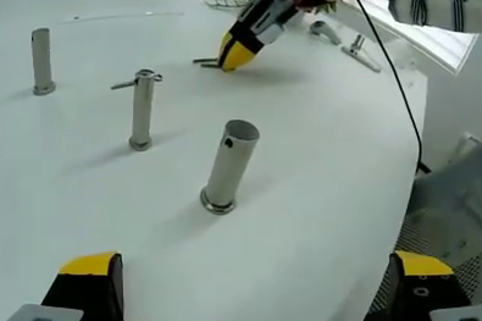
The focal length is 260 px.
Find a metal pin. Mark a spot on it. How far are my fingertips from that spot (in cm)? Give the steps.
Where the fingertips would meet: pixel (258, 265), depth ≈ 11.6 cm
Metal pin: pixel (241, 136), depth ≈ 13.9 cm
Ahead = object depth - fingertip depth = 13.9 - 11.6 = 2.3 cm
Right of the fingertips ≈ -0.9 cm
Down from the fingertips ≈ -6.3 cm
Straight-line distance = √(ahead² + right² + down²) = √(2.3² + (-0.9)² + (-6.3)²) = 6.8 cm
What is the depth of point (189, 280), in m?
0.13
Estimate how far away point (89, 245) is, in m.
0.12
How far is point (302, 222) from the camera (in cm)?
18.9
